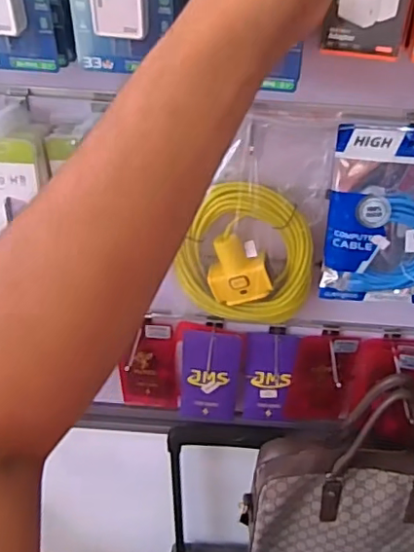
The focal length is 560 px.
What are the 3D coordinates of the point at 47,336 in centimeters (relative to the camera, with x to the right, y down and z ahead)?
(-7.1, 2.7, 25.6)

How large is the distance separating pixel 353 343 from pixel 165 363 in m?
0.27

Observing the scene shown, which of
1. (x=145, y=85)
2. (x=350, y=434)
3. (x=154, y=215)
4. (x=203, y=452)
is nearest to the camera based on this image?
(x=145, y=85)

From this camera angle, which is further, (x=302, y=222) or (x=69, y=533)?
(x=69, y=533)

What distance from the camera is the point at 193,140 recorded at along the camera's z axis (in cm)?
24.1

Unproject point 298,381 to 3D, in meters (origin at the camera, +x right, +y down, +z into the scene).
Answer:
(0.134, 0.153, 0.814)

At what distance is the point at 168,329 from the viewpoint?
0.79 metres

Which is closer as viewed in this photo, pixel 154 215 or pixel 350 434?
pixel 154 215

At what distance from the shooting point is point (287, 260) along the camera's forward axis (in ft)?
2.29

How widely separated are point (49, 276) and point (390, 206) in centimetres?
47.8

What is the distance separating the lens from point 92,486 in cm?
119.8

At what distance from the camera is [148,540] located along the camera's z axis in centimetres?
120.1

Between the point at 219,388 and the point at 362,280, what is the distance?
279 mm

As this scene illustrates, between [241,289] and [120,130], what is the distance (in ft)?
1.56

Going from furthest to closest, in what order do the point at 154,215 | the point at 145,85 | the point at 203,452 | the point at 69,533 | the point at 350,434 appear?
the point at 69,533 → the point at 203,452 → the point at 350,434 → the point at 154,215 → the point at 145,85

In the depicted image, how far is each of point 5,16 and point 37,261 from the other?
1.002ft

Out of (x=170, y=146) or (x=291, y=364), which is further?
(x=291, y=364)

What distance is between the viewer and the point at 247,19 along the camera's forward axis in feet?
0.71

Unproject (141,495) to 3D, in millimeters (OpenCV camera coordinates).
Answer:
(-136, 461, 1211)

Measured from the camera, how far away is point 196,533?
1.12 m

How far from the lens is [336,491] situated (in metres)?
0.79

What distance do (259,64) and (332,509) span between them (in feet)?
2.42

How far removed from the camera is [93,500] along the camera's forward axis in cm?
119.6
